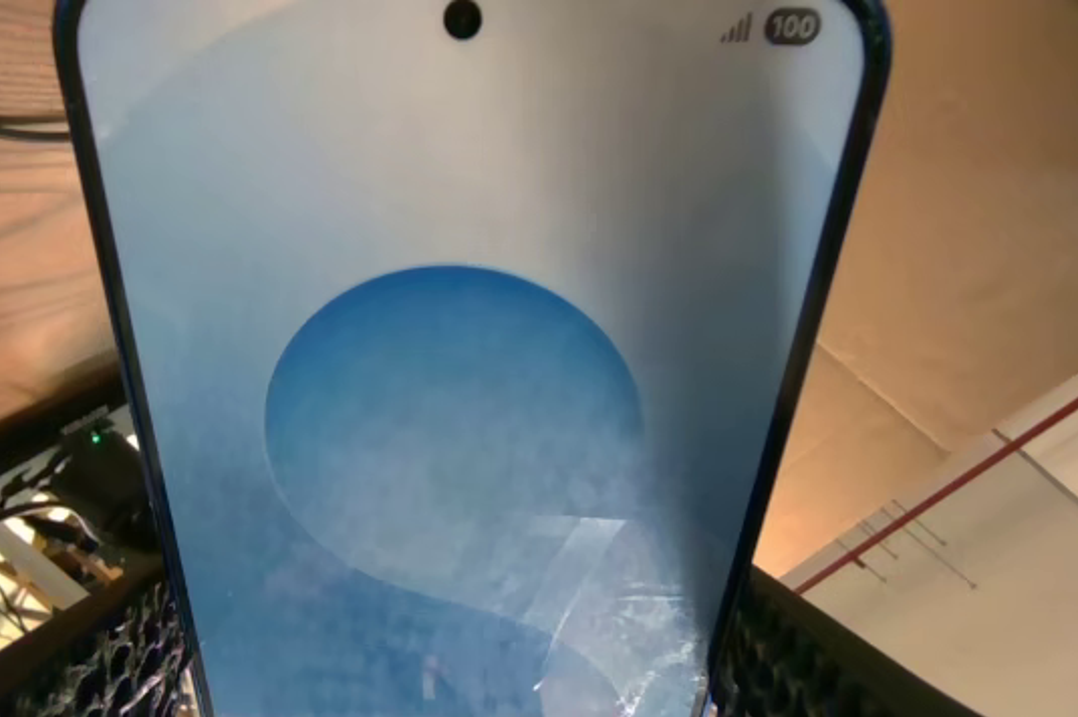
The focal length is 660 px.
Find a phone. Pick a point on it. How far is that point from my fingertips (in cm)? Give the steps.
Where the fingertips would meet: at (449, 594), depth ≈ 9.5 cm
Phone: at (472, 212), depth ≈ 6.8 cm
Ahead = object depth - fingertip depth = 6.8 - 9.5 = -2.7 cm
Right of the fingertips ≈ 0.3 cm
Down from the fingertips ≈ -4.9 cm
Straight-line distance = sqrt(ahead^2 + right^2 + down^2) = sqrt((-2.7)^2 + 0.3^2 + (-4.9)^2) = 5.6 cm
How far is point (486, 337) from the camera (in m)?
0.074
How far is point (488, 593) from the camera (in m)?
0.089
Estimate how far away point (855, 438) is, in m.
0.870
